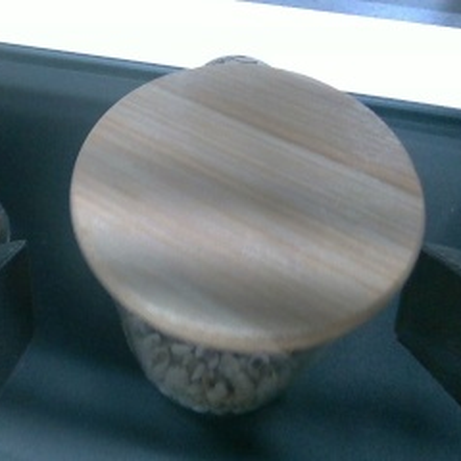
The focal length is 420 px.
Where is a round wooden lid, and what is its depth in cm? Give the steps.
Pixel: (246, 202)
Edge pixels: (72, 208), (423, 208)
Span in the image = 423 - 72 = 351 px
Physical span: about 6.4 cm
Depth = focal length * physical span / span in the image = 420 * 6.4 / 351 = 7.7 cm
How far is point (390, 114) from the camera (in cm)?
20.3
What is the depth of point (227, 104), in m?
0.090
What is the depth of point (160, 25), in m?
0.261
